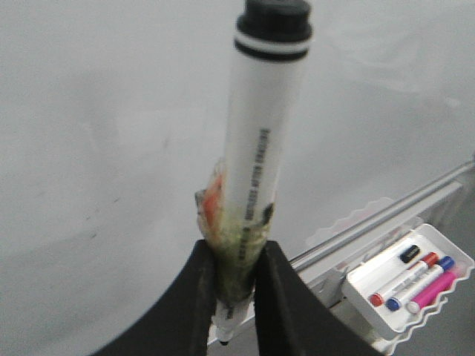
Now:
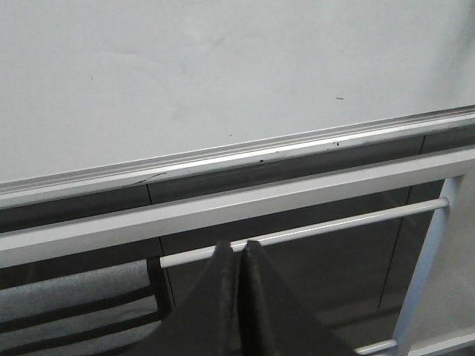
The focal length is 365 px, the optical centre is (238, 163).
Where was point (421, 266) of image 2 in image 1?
out of view
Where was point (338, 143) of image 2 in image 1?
out of view
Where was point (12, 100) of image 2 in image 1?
out of view
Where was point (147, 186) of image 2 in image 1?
out of view
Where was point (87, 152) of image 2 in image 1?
out of view
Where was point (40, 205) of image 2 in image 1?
out of view
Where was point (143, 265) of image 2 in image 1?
out of view
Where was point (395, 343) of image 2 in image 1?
out of view
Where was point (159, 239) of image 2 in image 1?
out of view
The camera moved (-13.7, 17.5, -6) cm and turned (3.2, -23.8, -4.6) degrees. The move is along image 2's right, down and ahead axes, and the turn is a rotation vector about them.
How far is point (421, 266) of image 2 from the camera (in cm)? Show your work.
In image 1: out of view, so can't triangulate
Estimated depth ≈ 43.7 cm
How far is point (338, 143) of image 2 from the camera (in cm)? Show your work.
In image 1: out of view, so can't triangulate
Estimated depth ≈ 29.3 cm
